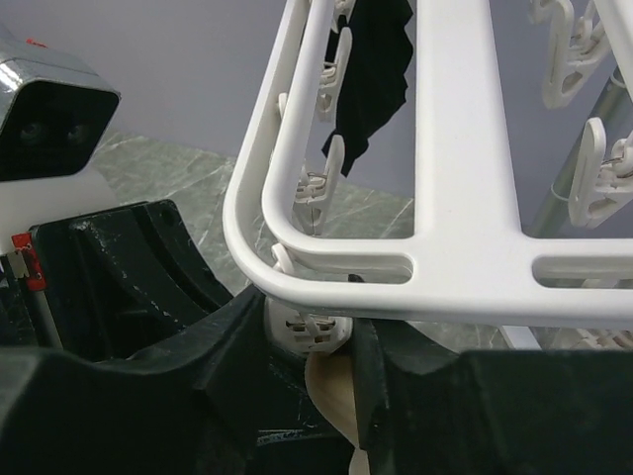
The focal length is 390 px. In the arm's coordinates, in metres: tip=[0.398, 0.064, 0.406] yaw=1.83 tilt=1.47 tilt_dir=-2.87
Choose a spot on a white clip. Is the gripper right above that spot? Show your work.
White clip: pixel (300, 332)
Spot straight below the gripper: (309, 283)
Error right in the picture ≈ -0.001 m
Error up in the picture ≈ -0.023 m
Picture right, in the arm's axes = (cos(yaw), sin(yaw)) = (cos(1.83), sin(1.83)) = (-0.256, 0.967)
Picture up, in the arm's axes = (-sin(yaw), cos(yaw)) = (-0.967, -0.256)
Move = error right × picture right + error up × picture up = -0.001 × (-0.256, 0.967) + (-0.023) × (-0.967, -0.256) = (0.022, 0.005) m
New position = tip + move = (0.398, 0.064) + (0.022, 0.005) = (0.420, 0.069) m
Length of the move = √(0.022² + 0.005²) = 0.023 m
Lined up (within 0.02 m)? 0.023 ≥ 0.02, so no
